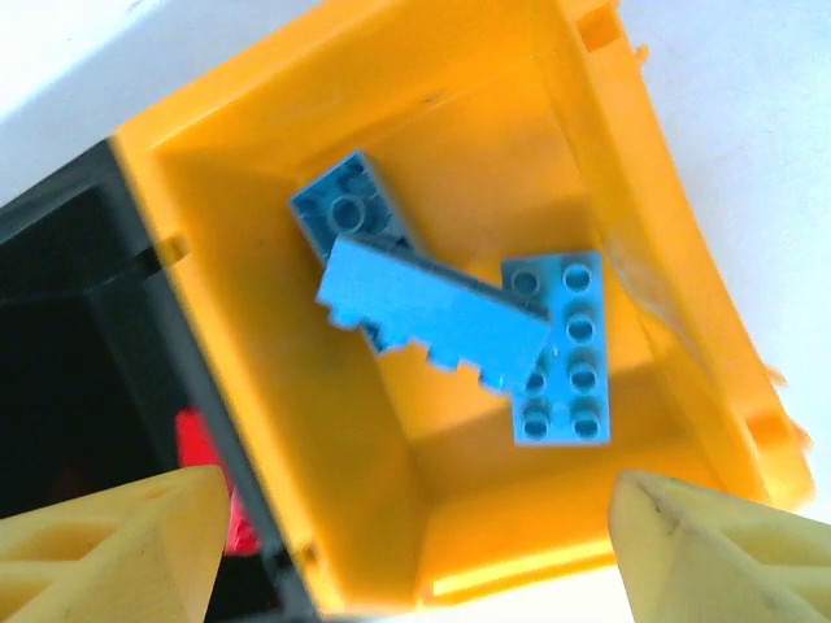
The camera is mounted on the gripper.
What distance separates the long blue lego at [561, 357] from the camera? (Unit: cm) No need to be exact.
17

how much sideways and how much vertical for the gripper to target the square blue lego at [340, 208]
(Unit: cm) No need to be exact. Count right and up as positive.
[-3, +2]

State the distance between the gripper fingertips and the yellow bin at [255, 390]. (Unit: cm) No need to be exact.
6

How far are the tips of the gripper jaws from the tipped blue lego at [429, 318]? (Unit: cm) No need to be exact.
5

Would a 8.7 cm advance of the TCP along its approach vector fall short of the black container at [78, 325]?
Yes.

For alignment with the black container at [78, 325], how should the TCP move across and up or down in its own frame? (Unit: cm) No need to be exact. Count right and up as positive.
[-15, -4]

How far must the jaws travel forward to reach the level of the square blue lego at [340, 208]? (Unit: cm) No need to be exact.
11

